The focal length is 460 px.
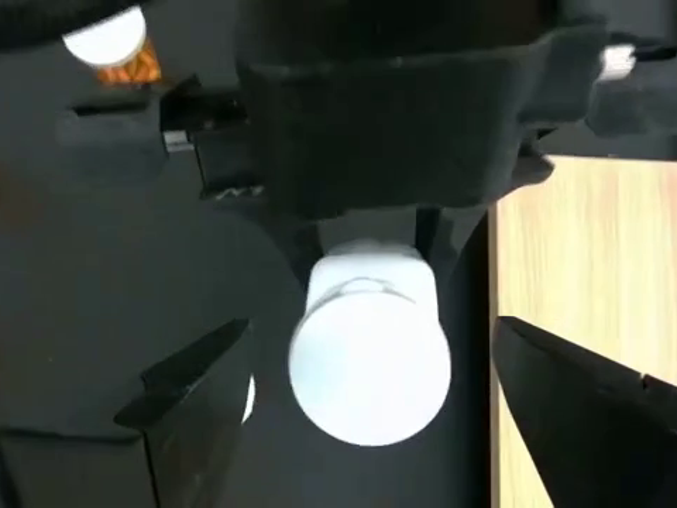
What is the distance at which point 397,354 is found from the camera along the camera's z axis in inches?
4.21

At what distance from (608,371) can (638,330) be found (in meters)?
0.285

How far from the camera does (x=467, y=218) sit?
157 millimetres

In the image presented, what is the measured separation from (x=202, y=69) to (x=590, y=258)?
0.297 meters

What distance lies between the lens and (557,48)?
0.226 feet

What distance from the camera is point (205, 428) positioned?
2.96 inches

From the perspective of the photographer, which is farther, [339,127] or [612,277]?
[612,277]

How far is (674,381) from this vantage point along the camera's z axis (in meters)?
0.313

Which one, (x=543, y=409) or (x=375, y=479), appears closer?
(x=543, y=409)

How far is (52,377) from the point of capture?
29.3 centimetres

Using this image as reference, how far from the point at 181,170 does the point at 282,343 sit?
14.0cm

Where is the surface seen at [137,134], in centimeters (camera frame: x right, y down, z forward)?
(-5.5, -3.2, 12.2)

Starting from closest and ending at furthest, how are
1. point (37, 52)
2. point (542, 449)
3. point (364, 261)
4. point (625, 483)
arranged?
1. point (625, 483)
2. point (542, 449)
3. point (364, 261)
4. point (37, 52)

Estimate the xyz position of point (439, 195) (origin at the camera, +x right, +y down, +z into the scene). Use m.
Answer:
(0.019, -0.011, 0.085)

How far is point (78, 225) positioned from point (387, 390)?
0.898ft

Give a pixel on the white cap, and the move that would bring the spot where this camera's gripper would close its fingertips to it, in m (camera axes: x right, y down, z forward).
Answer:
(367,359), offset (-0.001, 0.006, -0.002)

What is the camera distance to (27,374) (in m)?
0.290

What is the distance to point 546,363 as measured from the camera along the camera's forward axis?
0.277 feet
